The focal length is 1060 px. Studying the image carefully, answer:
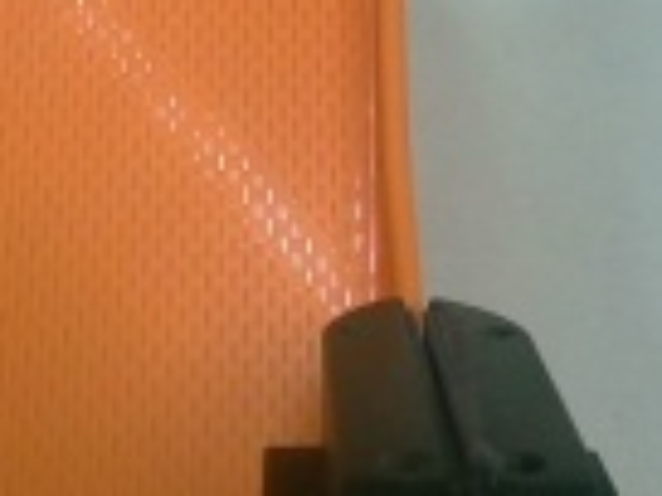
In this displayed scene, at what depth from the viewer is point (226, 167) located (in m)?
0.144

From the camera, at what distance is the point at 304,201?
5.68 inches

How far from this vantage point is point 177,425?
0.124m

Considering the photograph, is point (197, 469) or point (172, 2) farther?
point (172, 2)

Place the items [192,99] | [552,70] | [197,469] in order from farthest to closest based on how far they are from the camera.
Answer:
[552,70] > [192,99] > [197,469]

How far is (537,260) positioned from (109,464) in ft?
0.244

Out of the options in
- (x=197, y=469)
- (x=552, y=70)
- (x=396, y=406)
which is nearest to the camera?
(x=396, y=406)

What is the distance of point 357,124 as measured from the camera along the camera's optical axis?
0.153 meters

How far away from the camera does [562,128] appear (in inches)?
6.71

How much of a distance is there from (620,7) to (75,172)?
3.69 inches

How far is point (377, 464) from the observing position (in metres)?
0.079

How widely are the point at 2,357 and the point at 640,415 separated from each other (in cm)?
8.9

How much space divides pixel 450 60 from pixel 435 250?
33 millimetres

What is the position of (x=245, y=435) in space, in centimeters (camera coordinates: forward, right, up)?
(12.5, -1.0, -2.2)

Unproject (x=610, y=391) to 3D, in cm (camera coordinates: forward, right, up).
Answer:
(15.4, 4.1, -2.1)

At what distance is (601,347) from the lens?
156 millimetres

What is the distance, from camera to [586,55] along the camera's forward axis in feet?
0.574

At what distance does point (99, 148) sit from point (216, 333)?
0.032 metres

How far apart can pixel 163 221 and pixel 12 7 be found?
4.4 cm

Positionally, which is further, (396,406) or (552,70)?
(552,70)

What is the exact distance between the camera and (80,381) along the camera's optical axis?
0.126m

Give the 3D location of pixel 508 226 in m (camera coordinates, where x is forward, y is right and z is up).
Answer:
(0.165, 0.027, 0.003)

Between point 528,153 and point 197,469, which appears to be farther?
point 528,153
